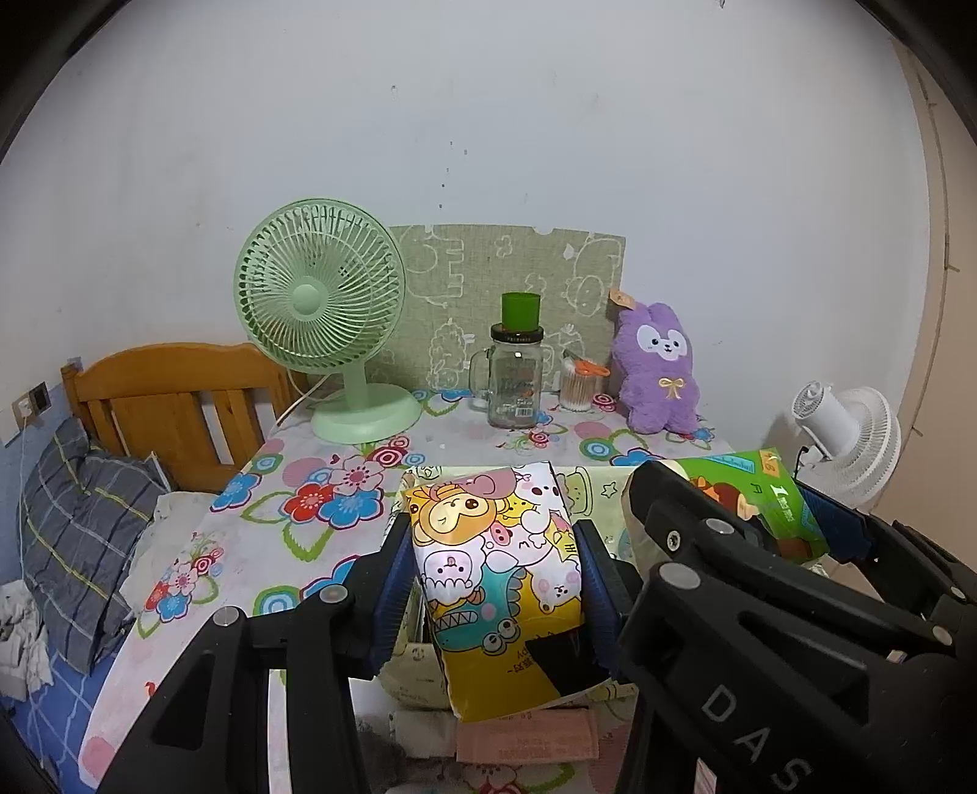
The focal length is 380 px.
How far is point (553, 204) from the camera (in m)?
0.515
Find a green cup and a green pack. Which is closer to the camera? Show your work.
Green cup: at (521, 313), depth: about 47.2 cm
Green pack: at (758, 495), depth: about 10.6 cm
Compare the depths: 10.6 < 47.2
Closer to the camera: green pack
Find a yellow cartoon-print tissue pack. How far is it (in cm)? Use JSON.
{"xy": [482, 579], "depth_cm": 9.2}
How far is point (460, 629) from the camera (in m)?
0.087
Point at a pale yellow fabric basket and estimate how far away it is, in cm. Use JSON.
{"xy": [589, 488], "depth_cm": 28.8}
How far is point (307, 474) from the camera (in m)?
0.426
